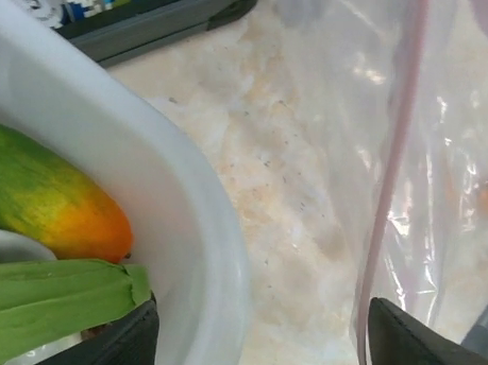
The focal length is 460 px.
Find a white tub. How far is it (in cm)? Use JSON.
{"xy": [0, 69], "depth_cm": 20.7}
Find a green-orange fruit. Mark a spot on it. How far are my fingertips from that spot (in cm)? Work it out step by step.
Where the fingertips would meet: pixel (266, 310), depth ≈ 14.9 cm
Green-orange fruit: pixel (24, 189), depth ≈ 24.3 cm
Ahead = object depth - fingertip depth = 24.3 - 14.9 = 9.4 cm
Right of the fingertips ≈ -12.8 cm
Down from the fingertips ≈ -5.2 cm
Total distance = sqrt(ahead^2 + right^2 + down^2) = sqrt(9.4^2 + (-12.8)^2 + (-5.2)^2) = 16.7 cm
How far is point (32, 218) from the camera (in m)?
0.246
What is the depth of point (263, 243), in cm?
34.5
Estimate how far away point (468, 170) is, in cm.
40.4
